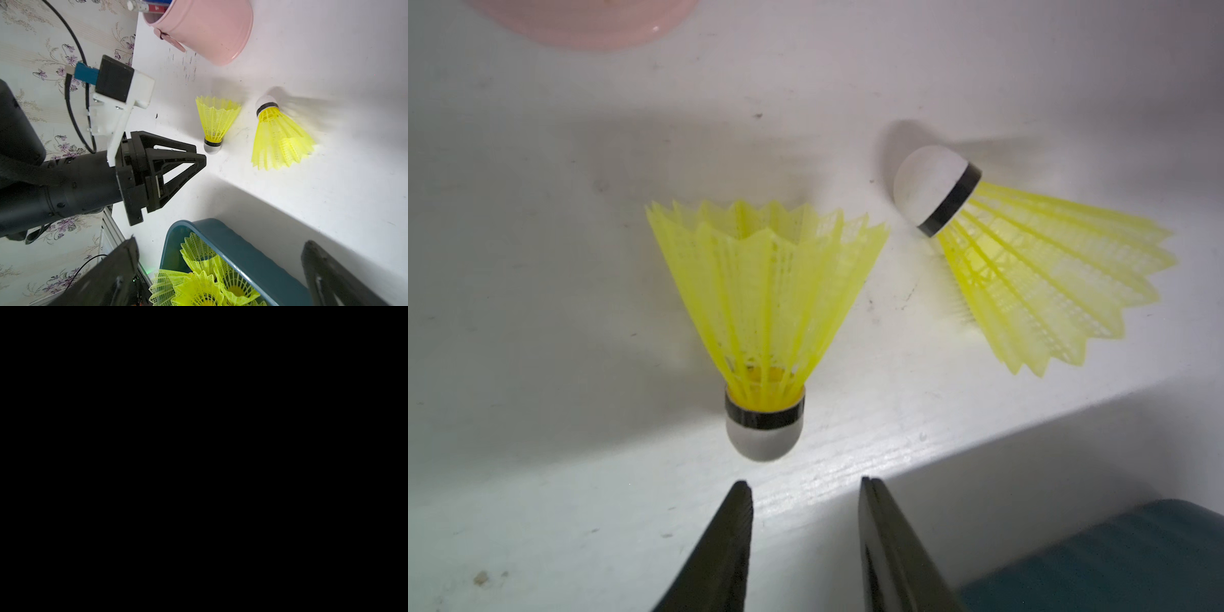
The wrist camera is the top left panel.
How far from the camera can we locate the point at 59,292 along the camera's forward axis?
637mm

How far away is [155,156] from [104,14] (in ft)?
1.801

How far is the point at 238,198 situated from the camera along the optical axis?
238 millimetres

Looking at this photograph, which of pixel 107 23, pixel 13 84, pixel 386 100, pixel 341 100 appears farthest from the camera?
pixel 107 23

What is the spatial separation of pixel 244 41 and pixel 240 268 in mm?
257

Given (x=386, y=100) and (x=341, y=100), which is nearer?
(x=386, y=100)

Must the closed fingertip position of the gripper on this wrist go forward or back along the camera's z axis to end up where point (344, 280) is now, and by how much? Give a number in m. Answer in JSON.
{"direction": "back", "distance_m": 0.032}

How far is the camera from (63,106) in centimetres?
50.8

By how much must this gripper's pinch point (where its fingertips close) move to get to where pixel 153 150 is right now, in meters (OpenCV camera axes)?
(-0.062, -0.053, 0.099)

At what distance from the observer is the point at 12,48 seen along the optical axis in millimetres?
426

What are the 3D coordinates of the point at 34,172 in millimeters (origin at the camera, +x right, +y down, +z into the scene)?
(-145, 16, 156)

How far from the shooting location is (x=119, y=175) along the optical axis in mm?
165

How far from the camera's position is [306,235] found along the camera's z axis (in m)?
0.178

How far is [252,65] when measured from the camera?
0.748 ft

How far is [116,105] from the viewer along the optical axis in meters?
0.160

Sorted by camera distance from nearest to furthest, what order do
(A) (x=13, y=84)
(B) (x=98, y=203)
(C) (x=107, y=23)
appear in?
1. (B) (x=98, y=203)
2. (A) (x=13, y=84)
3. (C) (x=107, y=23)

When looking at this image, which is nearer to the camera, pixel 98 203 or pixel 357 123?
pixel 357 123

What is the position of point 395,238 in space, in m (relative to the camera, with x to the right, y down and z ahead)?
(0.157, 0.065, 0.131)

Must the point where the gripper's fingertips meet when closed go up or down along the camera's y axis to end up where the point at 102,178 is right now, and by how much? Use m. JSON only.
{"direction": "up", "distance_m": 0.027}

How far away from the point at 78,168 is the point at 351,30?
11.39 inches

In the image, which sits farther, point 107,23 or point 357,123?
point 107,23

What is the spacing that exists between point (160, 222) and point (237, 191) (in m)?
0.217

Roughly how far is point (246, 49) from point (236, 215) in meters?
0.218

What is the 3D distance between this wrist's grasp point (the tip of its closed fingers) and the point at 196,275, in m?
0.157

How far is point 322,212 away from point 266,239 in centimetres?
7.3

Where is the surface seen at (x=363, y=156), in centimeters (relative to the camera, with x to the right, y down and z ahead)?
(14.4, 0.2, 14.6)

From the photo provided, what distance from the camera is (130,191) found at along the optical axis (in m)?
0.172
